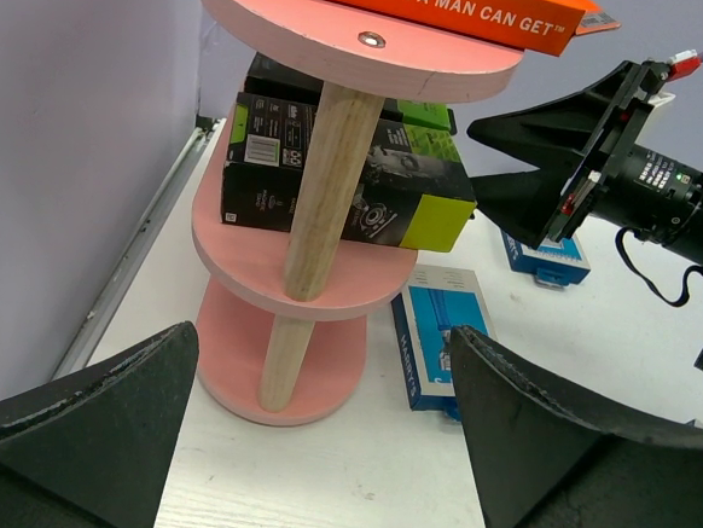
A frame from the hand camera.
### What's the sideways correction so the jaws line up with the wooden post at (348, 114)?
Probably 0.6 centimeters right.

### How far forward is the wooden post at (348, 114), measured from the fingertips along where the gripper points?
11.5 centimeters or so.

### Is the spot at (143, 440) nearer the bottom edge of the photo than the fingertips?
Yes.

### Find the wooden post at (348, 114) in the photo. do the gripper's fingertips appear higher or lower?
The gripper's fingertips are lower in the photo.

